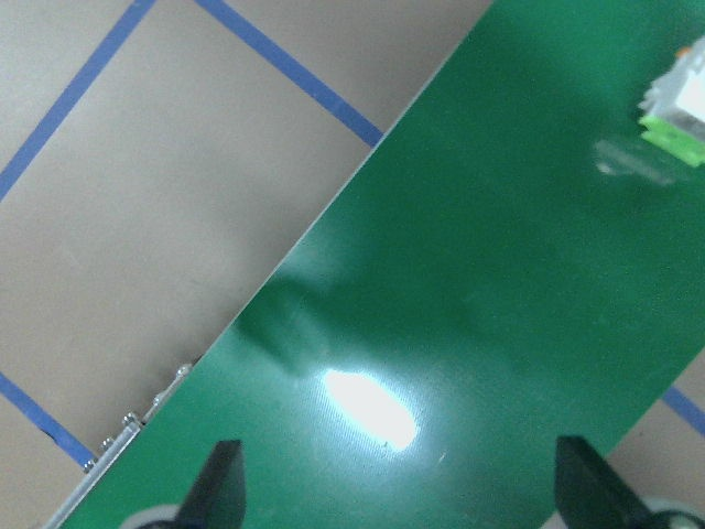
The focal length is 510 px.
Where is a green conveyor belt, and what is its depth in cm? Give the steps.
Location: (500, 276)
Opposite edges: (324, 214), (608, 449)
Apparent span = sqrt((608 - 324)^2 + (449 - 214)^2) = 369 px
Real span ≈ 14.9 cm
Distance from the camera = focal length * real span / apparent span = 510 * 14.9 / 369 = 20.6 cm
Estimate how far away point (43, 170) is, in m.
0.286
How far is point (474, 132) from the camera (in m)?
0.205
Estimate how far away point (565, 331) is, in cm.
20.6
